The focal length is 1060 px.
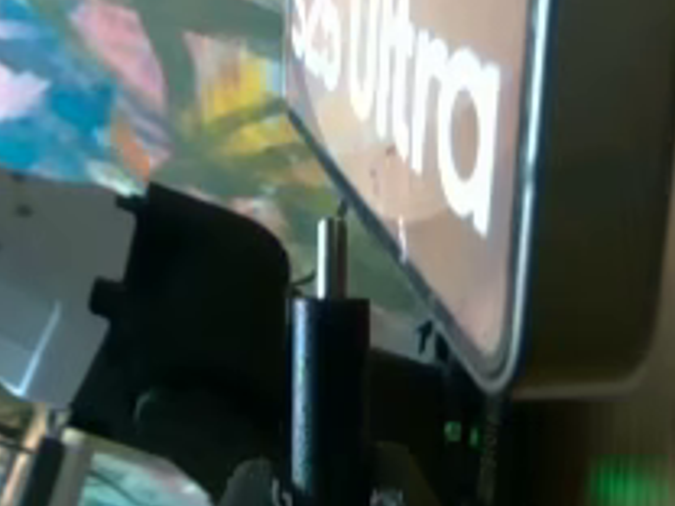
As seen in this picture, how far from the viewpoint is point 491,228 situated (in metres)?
0.06

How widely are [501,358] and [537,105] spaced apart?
0.048 feet

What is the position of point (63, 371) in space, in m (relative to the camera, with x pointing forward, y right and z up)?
(0.335, -0.087, -0.037)

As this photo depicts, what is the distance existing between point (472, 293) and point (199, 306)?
11.37 inches

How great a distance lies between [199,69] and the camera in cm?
119.8

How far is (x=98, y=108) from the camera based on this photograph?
4.251ft

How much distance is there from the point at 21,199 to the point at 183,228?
5.5cm

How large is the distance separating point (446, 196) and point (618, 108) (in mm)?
17

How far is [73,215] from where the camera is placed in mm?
339

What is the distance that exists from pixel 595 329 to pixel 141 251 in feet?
0.98

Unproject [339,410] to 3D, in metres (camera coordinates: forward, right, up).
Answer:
(0.096, 0.000, -0.014)

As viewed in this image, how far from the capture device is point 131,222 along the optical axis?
0.35m

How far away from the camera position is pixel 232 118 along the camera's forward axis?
1.26 meters

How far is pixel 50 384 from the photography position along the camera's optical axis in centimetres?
33.6

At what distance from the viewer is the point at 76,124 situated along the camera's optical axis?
1.34 meters

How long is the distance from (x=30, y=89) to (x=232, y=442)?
1039mm

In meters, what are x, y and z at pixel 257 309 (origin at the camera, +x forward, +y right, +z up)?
(0.358, -0.027, -0.018)

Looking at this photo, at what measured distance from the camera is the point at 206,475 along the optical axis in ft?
1.15
